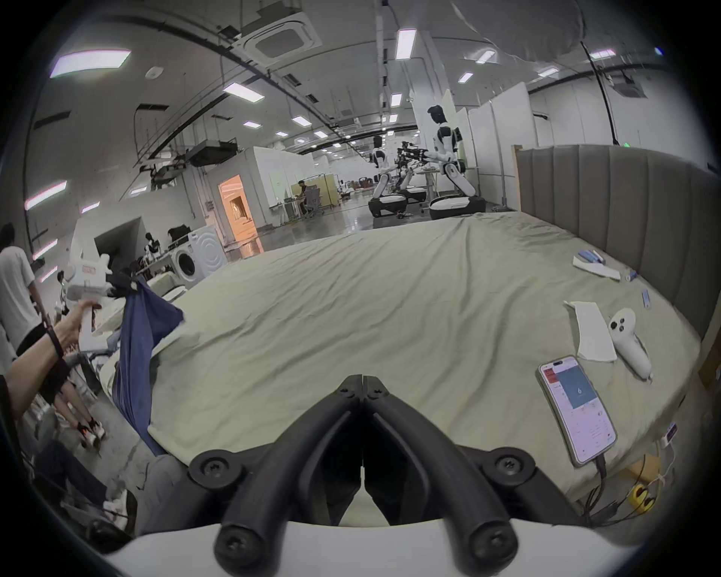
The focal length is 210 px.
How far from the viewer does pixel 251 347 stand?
16.23 inches

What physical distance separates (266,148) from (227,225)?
3.192 metres

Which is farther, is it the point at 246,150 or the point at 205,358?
the point at 246,150

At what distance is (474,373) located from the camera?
25.0 cm

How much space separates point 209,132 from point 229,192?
2455 mm

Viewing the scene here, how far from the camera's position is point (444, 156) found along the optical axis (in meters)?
2.012

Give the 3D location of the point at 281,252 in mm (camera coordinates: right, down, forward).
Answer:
(-457, -212, 1171)

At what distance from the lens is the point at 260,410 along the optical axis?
0.265 m

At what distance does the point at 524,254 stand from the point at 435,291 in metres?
0.337

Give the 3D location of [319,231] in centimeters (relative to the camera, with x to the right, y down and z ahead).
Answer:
(-91.4, -126.9, 454.2)

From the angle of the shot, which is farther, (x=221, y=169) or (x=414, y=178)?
(x=221, y=169)

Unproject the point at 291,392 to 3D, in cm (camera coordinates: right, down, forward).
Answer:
(-10.5, 15.7, 29.0)

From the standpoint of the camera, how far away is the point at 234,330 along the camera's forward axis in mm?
484

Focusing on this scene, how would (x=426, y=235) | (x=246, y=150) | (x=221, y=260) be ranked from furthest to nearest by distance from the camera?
1. (x=246, y=150)
2. (x=221, y=260)
3. (x=426, y=235)

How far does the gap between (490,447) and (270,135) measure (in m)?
9.309

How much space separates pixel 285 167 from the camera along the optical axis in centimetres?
687.1

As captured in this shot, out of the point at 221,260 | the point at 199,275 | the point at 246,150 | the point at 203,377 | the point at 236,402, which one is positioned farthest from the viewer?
the point at 246,150

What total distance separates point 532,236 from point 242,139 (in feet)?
29.531

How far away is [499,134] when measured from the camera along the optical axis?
2200mm

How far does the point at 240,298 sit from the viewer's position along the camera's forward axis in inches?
26.86

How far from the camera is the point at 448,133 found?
186.7 cm

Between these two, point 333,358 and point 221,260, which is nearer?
point 333,358

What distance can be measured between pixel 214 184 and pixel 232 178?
884 millimetres
